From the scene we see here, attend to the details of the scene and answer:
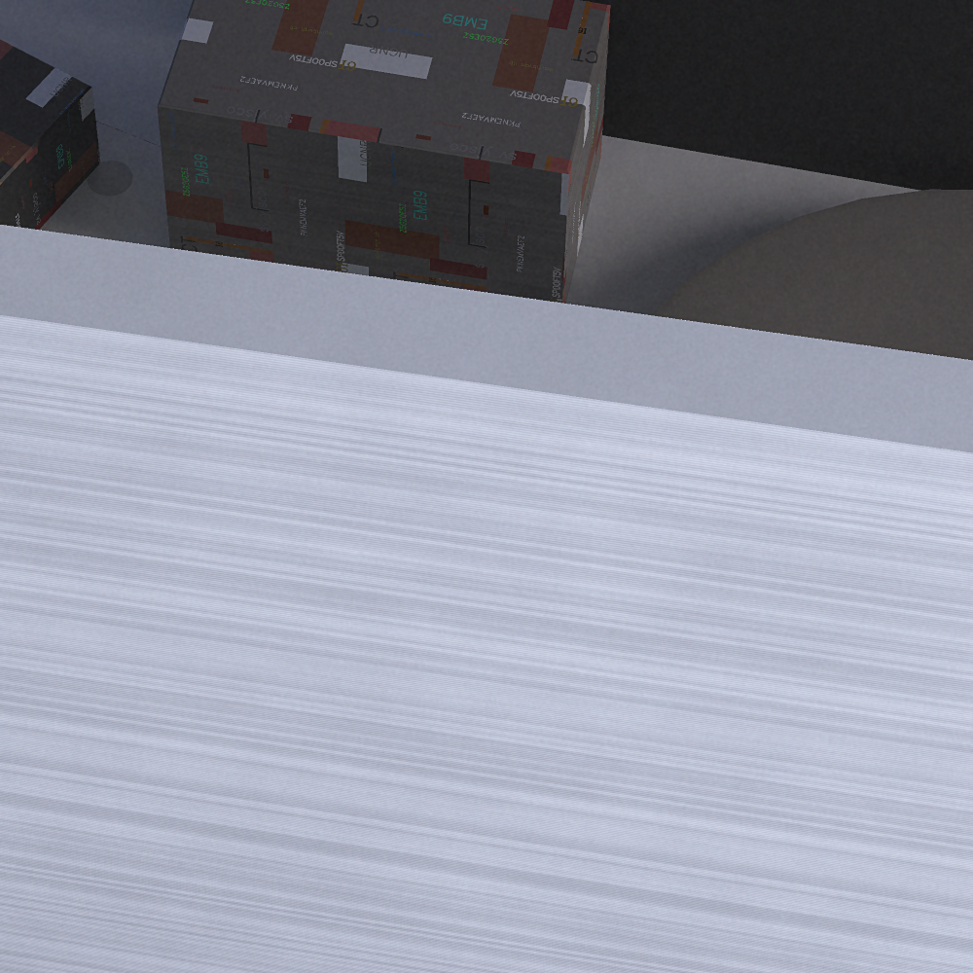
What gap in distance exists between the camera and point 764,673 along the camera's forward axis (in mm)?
696

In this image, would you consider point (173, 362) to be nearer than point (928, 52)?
Yes

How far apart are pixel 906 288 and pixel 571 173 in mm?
123

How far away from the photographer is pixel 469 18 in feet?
3.712

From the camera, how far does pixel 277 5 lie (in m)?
1.133

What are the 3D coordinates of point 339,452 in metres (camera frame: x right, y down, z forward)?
(-0.027, -0.006, 0.658)

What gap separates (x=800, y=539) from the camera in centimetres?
65.7

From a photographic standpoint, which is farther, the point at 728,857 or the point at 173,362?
the point at 728,857

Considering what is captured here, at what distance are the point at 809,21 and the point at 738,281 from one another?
85 millimetres

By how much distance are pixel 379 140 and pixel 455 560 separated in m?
0.439

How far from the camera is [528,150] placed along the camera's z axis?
1101 mm

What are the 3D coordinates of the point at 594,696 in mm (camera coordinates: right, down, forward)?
(21, 41, 712)

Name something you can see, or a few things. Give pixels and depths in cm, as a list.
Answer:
- box (389,137): 110.3 cm

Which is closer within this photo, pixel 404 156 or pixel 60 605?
pixel 60 605

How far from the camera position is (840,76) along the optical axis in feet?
3.794

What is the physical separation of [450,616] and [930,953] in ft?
0.488

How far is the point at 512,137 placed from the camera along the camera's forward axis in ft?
3.622

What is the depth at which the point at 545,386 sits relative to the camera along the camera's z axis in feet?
2.078
